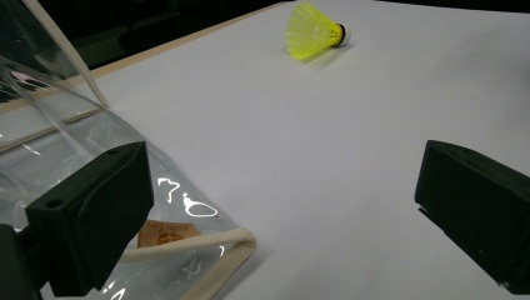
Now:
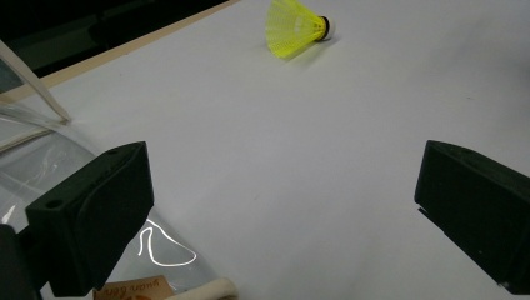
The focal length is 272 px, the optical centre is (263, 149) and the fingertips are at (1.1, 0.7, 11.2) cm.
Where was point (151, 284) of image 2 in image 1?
[183, 227]
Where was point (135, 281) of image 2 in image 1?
[170, 223]
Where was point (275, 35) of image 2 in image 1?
[294, 40]
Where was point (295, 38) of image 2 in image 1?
[313, 43]
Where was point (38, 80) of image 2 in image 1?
[89, 69]
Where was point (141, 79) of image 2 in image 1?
[171, 75]
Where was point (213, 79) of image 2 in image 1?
[236, 76]
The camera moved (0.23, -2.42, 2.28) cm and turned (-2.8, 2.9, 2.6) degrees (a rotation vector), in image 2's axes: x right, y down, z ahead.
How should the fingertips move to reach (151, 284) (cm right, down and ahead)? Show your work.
Match in image 1: (183, 227)
Lens distortion: small
Without the rotation = (183, 227) rotated by (2.8, -2.9, -2.6) degrees = (172, 218)
Parallax in y = 218 - 284 = -66 px
Pixels from centre = 218 - 149 = 69 px
Depth = (focal length · move down - pixels from centre · move ahead) / parallax = (272 · (-2.42) - 69 · 2.28) / (-66) = (-658.24 - 157.32) / (-66) = -815.56 / (-66) = 12.4 cm
Right of the camera = (x - centre x) · depth / focal length = (151 - 263) · 12.4 / 272 = -5.1 cm
Down from the camera = (y - centre y) · depth / focal length = (284 - 149) · 12.4 / 272 = 6.2 cm
Offset = (right, down, depth) - fingertips = (-5.1, 6.2, 12.4) - (1.1, 0.7, 11.2) = (-6.2, 5.5, 1.2) cm
Between the fingers? no
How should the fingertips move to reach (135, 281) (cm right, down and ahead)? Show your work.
Match in image 1: (170, 223)
Lens distortion: small
Without the rotation = (170, 223) rotated by (2.8, -2.9, -2.6) degrees = (159, 215)
Parallax in y = 215 - 281 = -66 px
Pixels from centre = 215 - 149 = 66 px
Depth = (focal length · move down - pixels from centre · move ahead) / parallax = (272 · (-2.42) - 66 · 2.28) / (-66) = (-658.24 - 150.48) / (-66) = -808.72 / (-66) = 12.3 cm
Right of the camera = (x - centre x) · depth / focal length = (135 - 263) · 12.3 / 272 = -5.8 cm
Down from the camera = (y - centre y) · depth / focal length = (281 - 149) · 12.3 / 272 = 6.0 cm
Offset = (right, down, depth) - fingertips = (-5.8, 6.0, 12.3) - (1.1, 0.7, 11.2) = (-6.9, 5.3, 1.1) cm
Between the fingers? no
